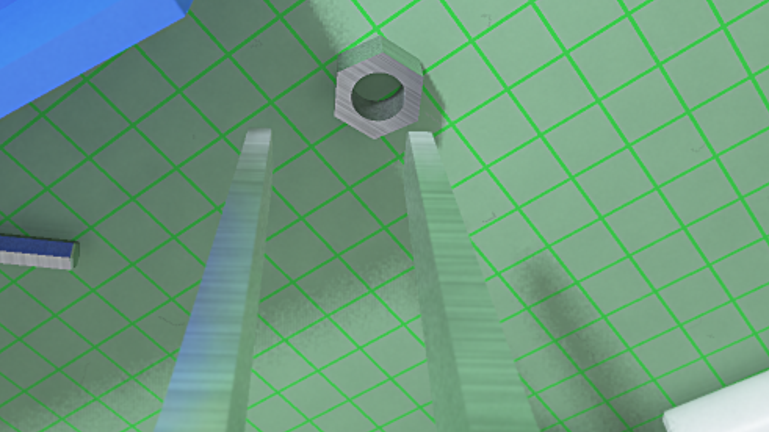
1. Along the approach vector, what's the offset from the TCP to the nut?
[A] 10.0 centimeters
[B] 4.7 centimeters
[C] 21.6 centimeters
[B] 4.7 centimeters
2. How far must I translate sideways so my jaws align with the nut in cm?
Right by 1.0 centimeters.
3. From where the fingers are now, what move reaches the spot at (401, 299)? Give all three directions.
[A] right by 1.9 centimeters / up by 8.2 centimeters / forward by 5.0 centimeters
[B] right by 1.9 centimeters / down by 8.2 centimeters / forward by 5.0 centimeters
[B] right by 1.9 centimeters / down by 8.2 centimeters / forward by 5.0 centimeters
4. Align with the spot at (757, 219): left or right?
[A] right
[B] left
[A] right
